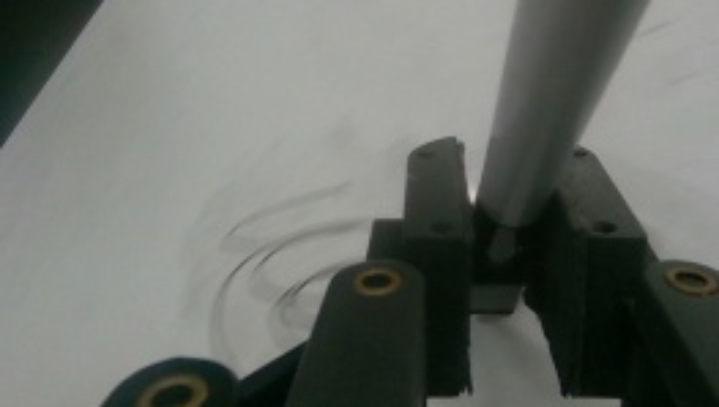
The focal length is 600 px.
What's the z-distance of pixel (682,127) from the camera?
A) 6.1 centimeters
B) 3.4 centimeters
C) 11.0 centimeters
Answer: C) 11.0 centimeters
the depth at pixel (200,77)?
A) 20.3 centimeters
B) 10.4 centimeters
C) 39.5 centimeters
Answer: A) 20.3 centimeters
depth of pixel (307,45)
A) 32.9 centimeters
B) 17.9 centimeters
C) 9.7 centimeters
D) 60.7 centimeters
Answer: B) 17.9 centimeters
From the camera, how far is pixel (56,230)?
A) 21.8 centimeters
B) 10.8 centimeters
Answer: A) 21.8 centimeters
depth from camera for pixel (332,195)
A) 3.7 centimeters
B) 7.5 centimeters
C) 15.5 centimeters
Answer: C) 15.5 centimeters
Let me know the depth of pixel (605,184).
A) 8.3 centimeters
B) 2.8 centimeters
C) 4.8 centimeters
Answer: A) 8.3 centimeters
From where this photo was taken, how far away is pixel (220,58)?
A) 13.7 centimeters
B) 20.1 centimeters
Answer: B) 20.1 centimeters
